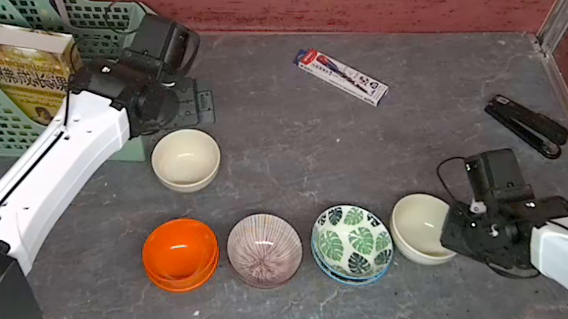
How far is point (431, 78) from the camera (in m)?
1.165
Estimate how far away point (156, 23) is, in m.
0.654
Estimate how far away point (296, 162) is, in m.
1.035
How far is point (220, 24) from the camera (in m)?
1.259
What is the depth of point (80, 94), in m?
0.570
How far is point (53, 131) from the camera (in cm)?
53.3
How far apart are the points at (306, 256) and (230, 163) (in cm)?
24.3
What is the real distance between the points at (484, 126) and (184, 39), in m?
0.675
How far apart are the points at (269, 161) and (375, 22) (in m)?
0.421
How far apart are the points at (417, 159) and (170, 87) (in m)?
0.511
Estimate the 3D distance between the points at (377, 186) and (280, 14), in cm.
43.3
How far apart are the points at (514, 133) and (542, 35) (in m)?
0.305
